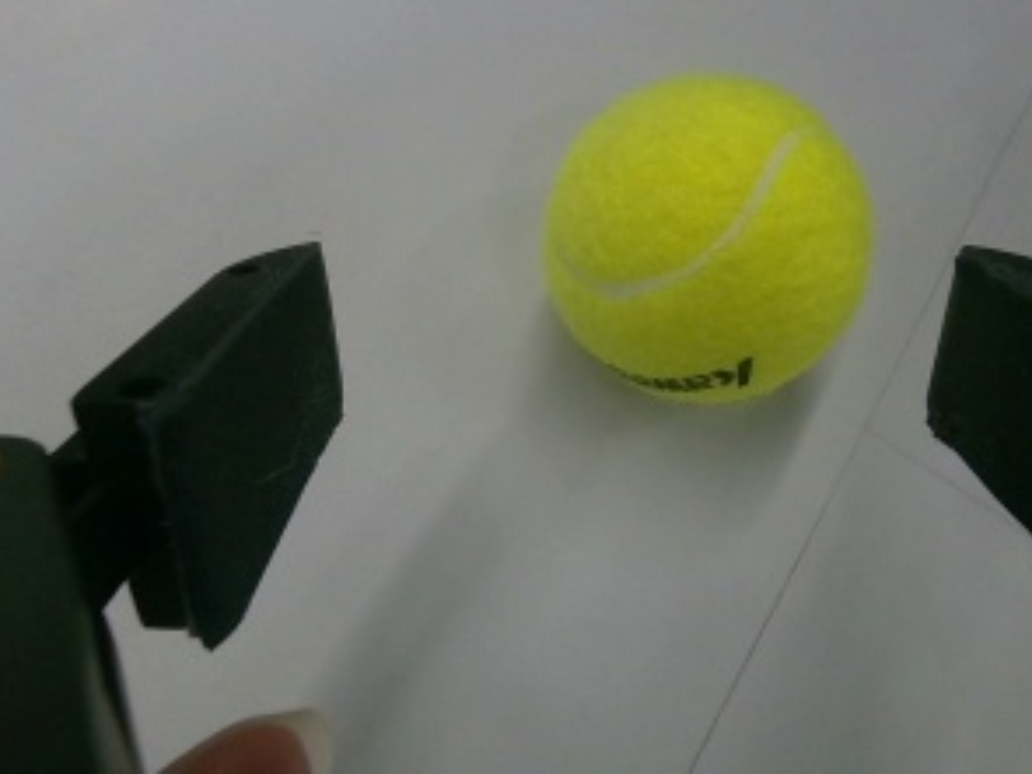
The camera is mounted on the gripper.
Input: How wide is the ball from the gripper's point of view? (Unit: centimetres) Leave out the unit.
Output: 6.2
